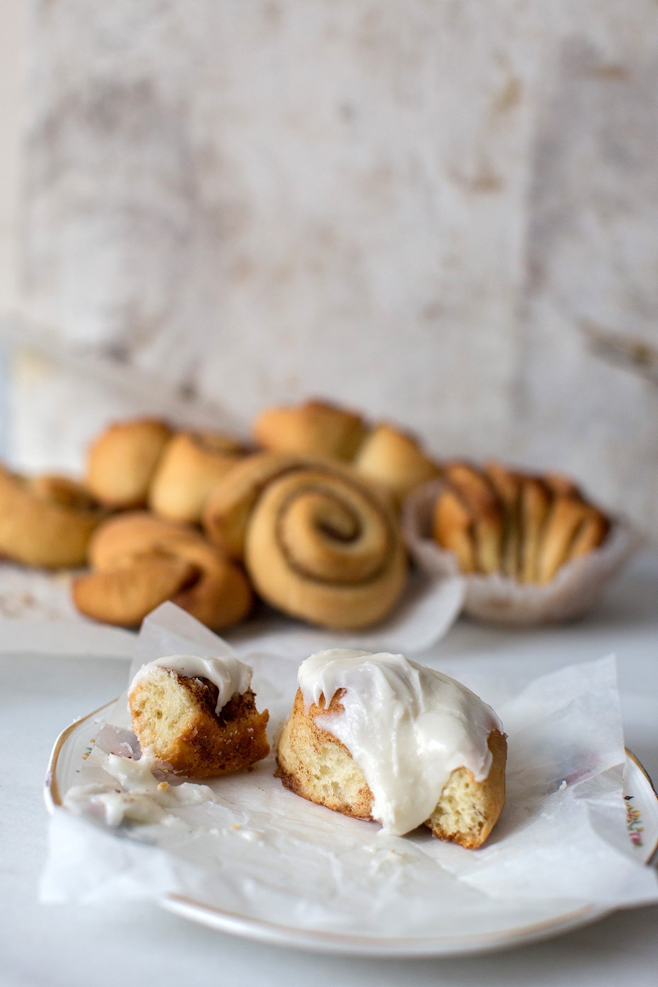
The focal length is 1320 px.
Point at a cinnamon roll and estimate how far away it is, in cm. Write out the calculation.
Location: (311, 538)
Endpoints: (224, 481), (397, 597)
Size in pixels = sqrt((397 - 224)^2 + (597 - 481)^2) = 208 px
Physical size ≈ 8.5 cm
Depth = focal length * physical size / size in pixels = 1320 * 8.5 / 208 = 53.9 cm
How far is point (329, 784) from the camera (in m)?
0.365
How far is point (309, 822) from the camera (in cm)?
35.7
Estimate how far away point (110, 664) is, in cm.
48.3
